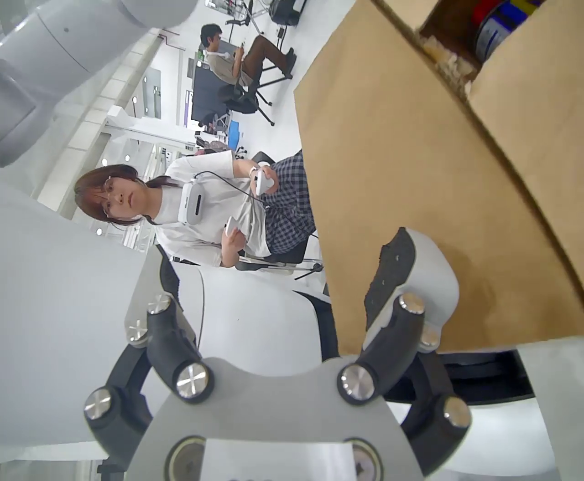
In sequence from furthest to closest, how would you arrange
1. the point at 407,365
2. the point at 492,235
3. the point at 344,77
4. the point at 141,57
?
the point at 141,57 > the point at 344,77 > the point at 492,235 > the point at 407,365

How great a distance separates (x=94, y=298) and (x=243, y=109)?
2.821 metres

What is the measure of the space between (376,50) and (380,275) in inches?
6.91

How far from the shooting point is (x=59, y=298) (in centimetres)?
18.0

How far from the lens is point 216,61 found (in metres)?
2.111

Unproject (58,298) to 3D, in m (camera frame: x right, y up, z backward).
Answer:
(-0.196, -0.060, -0.180)

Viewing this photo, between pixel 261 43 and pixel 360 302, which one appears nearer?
pixel 360 302

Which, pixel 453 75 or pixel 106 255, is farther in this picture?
pixel 106 255

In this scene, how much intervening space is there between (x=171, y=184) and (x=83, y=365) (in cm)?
80.8

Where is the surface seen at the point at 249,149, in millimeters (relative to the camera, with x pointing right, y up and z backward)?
(-530, 1291, -3471)

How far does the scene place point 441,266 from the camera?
79 millimetres

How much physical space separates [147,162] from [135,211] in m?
4.921

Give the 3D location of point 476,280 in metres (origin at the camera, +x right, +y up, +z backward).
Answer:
(0.086, -0.022, -0.090)

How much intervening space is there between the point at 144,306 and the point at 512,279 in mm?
147

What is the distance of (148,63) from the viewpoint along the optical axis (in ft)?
14.777

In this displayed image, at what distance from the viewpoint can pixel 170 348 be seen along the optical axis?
0.064m

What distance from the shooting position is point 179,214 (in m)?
0.813

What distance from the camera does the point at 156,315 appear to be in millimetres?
74

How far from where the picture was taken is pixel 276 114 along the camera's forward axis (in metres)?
2.547

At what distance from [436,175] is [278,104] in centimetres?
284.2

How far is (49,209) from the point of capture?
9.05 inches

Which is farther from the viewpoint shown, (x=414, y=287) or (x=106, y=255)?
(x=106, y=255)

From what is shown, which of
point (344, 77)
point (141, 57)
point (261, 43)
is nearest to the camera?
point (344, 77)
